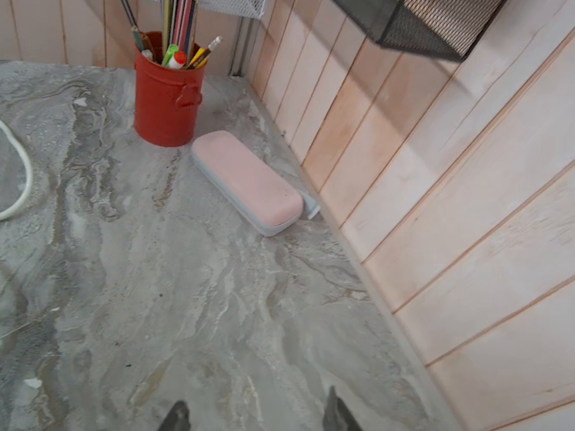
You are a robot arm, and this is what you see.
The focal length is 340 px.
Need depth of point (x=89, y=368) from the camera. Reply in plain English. Maybe 0.285 m.
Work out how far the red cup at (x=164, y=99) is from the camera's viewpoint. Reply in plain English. About 0.447 m.
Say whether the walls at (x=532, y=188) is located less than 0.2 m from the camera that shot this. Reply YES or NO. NO.
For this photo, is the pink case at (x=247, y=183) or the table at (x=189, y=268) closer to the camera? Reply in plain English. The table is nearer.
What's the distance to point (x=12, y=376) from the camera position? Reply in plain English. I'd say 0.261 m.
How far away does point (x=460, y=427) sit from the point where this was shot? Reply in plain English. Approximately 0.386 m.
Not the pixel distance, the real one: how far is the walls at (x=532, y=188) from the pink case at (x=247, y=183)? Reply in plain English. That's roughly 0.302 m.
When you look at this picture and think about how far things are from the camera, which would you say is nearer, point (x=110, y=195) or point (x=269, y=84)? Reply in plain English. I'd say point (x=110, y=195).
